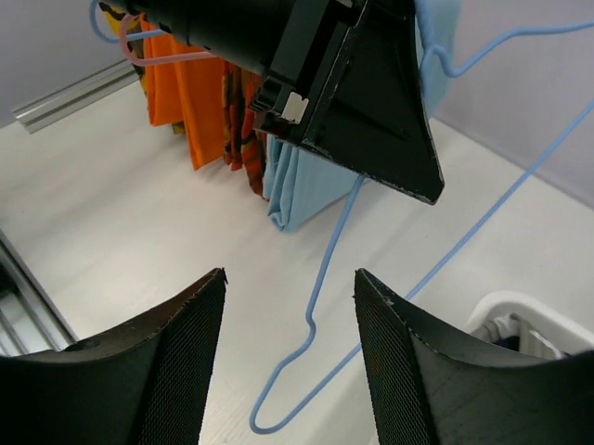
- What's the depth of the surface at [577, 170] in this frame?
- Roughly 24.3 inches
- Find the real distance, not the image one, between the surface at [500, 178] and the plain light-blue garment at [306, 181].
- Roughly 17.2 inches
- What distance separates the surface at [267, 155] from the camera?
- Roughly 17.0 inches
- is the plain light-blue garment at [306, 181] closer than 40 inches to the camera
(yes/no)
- Yes
